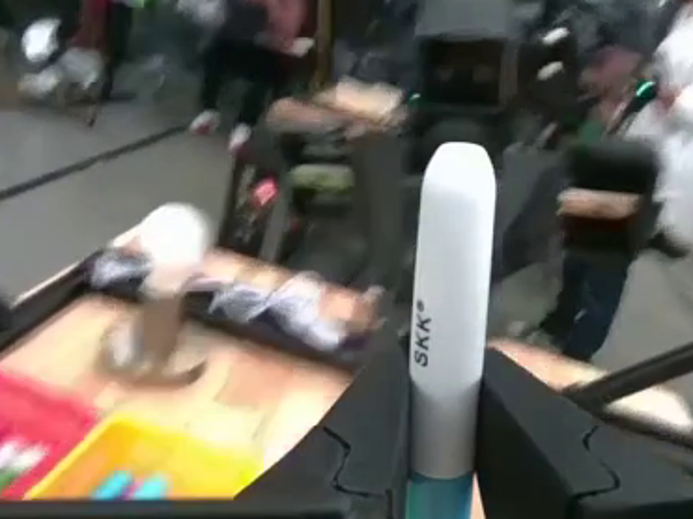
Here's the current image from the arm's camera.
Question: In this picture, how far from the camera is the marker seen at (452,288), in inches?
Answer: Estimated at 3.3 in.

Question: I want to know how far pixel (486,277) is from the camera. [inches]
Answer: Approximately 3.4 in.

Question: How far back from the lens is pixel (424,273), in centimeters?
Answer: 8.7 cm.

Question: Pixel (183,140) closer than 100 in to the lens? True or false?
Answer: false

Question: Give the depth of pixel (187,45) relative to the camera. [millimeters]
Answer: Approximately 4133 mm.

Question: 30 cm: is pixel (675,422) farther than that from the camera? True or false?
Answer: true

